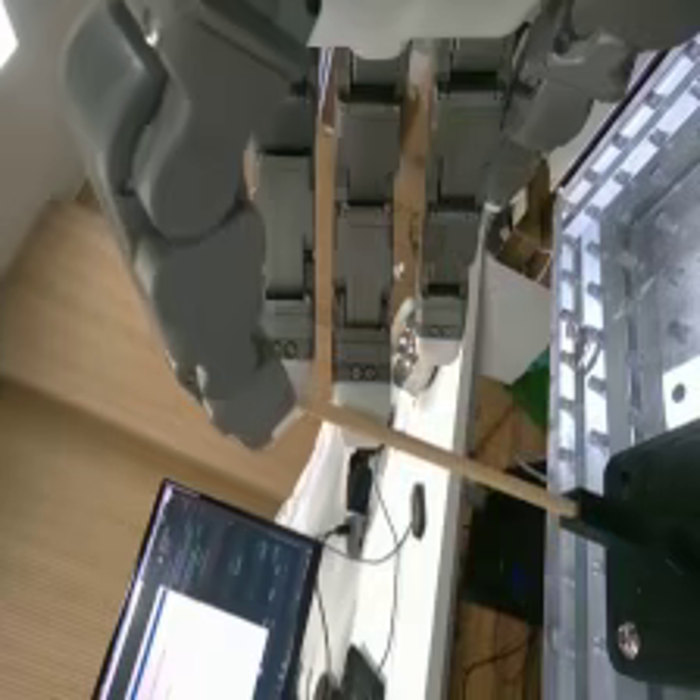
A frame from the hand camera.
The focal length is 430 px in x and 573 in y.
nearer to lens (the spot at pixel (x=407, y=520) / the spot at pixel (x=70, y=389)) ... spot at pixel (x=407, y=520)
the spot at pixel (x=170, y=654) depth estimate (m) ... 0.75
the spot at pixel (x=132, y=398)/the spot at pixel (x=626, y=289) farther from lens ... spot at pixel (x=132, y=398)
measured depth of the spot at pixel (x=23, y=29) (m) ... 2.13
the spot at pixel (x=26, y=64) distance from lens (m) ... 2.19
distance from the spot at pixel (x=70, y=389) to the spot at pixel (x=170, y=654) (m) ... 2.02
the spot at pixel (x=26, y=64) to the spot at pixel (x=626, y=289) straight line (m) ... 2.89
